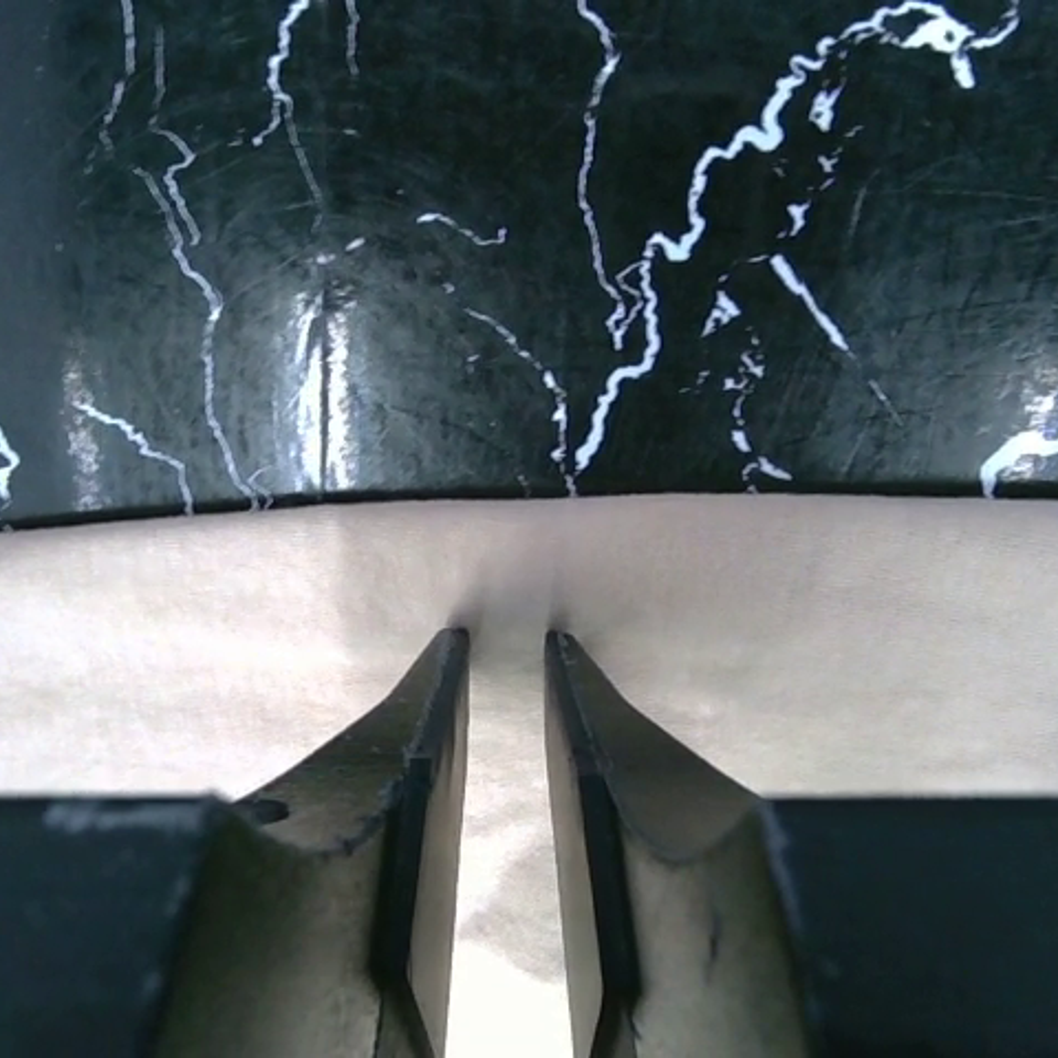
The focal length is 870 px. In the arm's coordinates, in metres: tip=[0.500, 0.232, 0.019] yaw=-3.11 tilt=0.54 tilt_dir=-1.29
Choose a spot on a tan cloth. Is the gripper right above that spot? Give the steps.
Tan cloth: pixel (829, 644)
Going straight down, the gripper lands at: (506, 640)
Error right in the picture ≈ 0.055 m
Error up in the picture ≈ 0.002 m
Picture right, in the arm's axes = (cos(yaw), sin(yaw)) = (cos(-3.11), sin(-3.11)) = (-1.000, -0.032)
Picture up, in the arm's axes = (-sin(yaw), cos(yaw)) = (0.032, -1.000)
Move = error right * picture right + error up * picture up = 0.055 * (-1.000, -0.032) + 0.002 * (0.032, -1.000) = (-0.055, -0.004) m
New position = tip + move = (0.500, 0.232) + (-0.055, -0.004) = (0.445, 0.228) m
Distance to move = sqrt((-0.055)^2 + (-0.004)^2) = 0.055 m
Lined up (within 0.02 m)? 0.055 >= 0.02, so no
